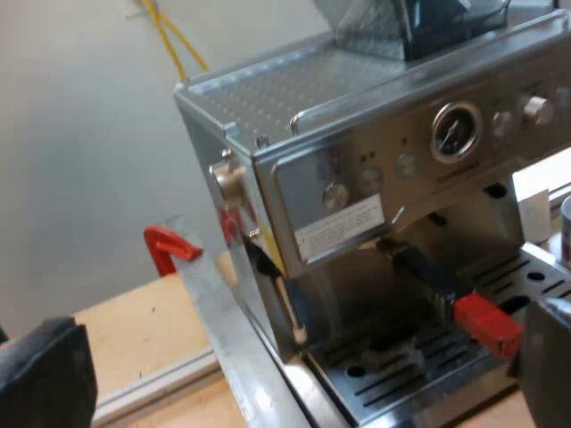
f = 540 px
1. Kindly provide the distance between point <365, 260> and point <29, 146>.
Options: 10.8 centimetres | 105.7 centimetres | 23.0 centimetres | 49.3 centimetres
105.7 centimetres
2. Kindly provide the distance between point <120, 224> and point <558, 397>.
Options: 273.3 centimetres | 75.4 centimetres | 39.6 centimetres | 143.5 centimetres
143.5 centimetres
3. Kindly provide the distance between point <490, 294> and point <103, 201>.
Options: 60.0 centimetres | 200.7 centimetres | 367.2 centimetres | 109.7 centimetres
109.7 centimetres
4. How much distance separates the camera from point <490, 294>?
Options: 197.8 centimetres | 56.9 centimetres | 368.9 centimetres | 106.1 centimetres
56.9 centimetres
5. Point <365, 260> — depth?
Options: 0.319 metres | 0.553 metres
0.553 metres
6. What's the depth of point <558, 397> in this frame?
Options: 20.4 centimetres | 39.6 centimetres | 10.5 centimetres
10.5 centimetres
